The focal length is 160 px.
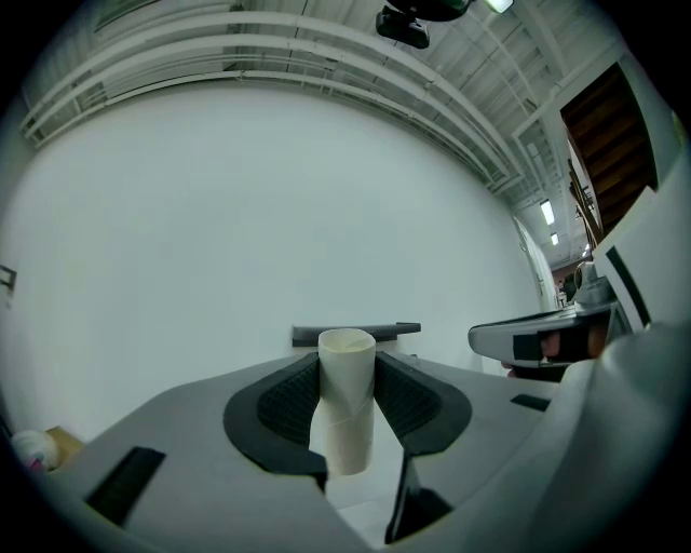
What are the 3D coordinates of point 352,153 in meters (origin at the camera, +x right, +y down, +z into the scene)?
(0.037, -0.562, 0.657)

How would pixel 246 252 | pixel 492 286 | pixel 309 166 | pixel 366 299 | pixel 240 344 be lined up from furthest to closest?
pixel 492 286, pixel 309 166, pixel 366 299, pixel 246 252, pixel 240 344

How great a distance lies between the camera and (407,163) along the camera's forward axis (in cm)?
82.5

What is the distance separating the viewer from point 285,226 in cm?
42.8

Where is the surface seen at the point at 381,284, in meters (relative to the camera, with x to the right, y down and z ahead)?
(0.111, 0.030, 0.479)

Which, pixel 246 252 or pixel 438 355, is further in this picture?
pixel 438 355

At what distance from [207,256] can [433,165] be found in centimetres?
141.5

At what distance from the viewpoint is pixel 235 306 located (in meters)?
0.325

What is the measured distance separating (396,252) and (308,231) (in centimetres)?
30.2

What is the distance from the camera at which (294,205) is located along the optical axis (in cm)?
45.9

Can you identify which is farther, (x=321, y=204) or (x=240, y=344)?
(x=321, y=204)

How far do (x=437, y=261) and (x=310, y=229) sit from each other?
1.691ft

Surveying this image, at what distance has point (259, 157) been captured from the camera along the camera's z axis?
0.473 m

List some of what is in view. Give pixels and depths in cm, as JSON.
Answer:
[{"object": "empty cardboard tube", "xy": [347, 405], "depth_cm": 9.7}]

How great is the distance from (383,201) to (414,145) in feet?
2.916

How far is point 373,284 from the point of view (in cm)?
46.8

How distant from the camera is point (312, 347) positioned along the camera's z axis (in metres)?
0.355

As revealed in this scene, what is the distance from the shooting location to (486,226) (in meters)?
1.034
